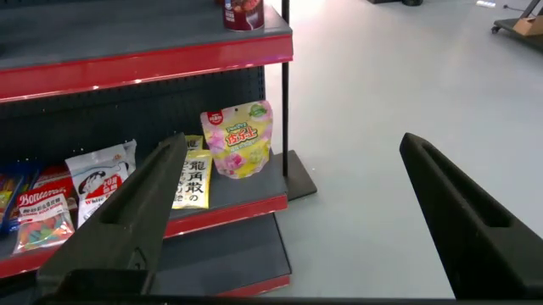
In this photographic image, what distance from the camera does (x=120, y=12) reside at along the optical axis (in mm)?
520

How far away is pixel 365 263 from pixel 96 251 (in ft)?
3.996

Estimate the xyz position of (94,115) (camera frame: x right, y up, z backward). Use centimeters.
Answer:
(-48.4, 10.3, -75.3)

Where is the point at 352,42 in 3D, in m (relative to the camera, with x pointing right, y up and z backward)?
(0.689, 0.966, -2.429)

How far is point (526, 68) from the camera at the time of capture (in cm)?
222.1

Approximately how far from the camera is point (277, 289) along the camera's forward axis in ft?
3.523

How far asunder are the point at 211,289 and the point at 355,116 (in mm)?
1313

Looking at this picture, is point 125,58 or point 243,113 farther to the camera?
point 243,113

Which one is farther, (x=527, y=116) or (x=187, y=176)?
(x=527, y=116)

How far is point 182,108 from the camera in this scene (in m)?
0.812

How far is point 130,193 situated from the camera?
90mm

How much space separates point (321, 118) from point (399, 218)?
0.757m

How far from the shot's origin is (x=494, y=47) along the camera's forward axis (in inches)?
95.89

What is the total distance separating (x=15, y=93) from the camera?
0.369m

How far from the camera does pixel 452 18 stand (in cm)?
283.9

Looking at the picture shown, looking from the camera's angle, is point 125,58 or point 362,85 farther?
point 362,85

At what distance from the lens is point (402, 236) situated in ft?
3.989

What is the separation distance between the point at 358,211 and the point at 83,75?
1.193 meters

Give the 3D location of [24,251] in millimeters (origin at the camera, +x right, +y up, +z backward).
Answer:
(-553, -216, -619)

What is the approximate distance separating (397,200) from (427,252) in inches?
10.40

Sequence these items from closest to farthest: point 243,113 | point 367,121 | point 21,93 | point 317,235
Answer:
point 21,93, point 243,113, point 317,235, point 367,121

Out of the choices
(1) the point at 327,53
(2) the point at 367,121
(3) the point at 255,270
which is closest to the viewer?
(3) the point at 255,270

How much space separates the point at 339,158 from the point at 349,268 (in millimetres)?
603
